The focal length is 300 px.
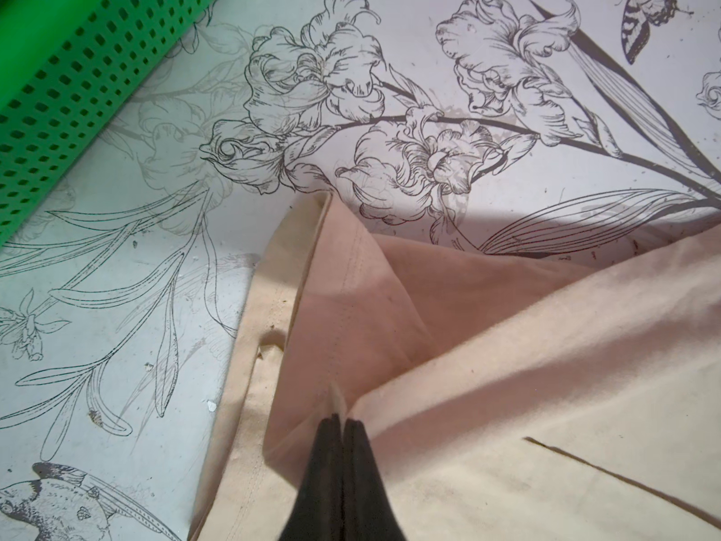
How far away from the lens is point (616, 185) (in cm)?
23.2

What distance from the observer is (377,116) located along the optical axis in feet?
0.663

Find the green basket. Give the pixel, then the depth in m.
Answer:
(17, 118), 0.114 m

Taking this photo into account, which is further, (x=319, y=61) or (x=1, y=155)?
(x=319, y=61)

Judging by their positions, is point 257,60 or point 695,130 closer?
point 257,60

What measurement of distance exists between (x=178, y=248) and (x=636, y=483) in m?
0.352

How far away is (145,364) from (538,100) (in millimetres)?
312

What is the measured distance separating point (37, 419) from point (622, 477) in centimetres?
38.9

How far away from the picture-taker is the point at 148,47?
0.152 meters

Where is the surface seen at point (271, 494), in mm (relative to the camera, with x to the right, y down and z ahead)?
(-59, 136, 197)

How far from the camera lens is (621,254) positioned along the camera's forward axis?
234mm

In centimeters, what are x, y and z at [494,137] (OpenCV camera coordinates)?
(9.3, -8.7, 21.6)

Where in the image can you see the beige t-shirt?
[581,350]

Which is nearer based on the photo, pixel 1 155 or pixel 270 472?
pixel 1 155

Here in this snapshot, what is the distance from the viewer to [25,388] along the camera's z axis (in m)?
0.170

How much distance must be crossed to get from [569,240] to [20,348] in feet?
1.191

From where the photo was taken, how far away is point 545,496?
0.704 feet

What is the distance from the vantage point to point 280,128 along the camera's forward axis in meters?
0.192

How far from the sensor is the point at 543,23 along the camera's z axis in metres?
0.221
